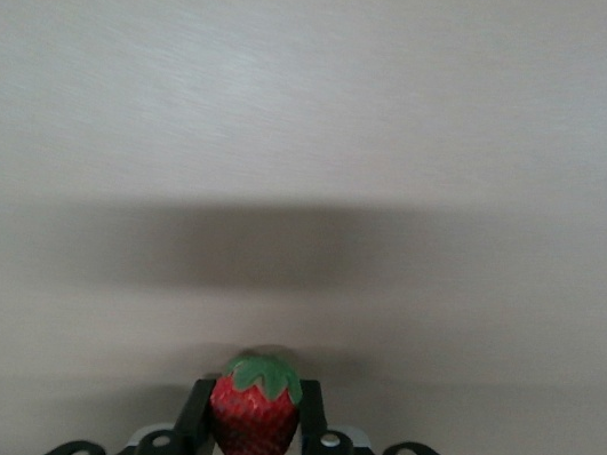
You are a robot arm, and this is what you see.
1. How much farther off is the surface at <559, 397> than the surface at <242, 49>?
Roughly 1.2 in farther from the camera.
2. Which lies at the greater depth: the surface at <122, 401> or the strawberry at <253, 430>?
The surface at <122, 401>, by depth.
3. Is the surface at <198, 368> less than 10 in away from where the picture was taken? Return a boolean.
True
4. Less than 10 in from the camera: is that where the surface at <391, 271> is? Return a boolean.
True
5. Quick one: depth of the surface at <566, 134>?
It's 6.2 in away.
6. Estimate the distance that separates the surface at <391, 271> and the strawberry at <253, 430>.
Around 2.8 in.
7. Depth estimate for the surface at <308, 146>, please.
About 5.8 in from the camera.
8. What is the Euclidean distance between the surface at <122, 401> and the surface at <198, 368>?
The distance is about 1.2 in.
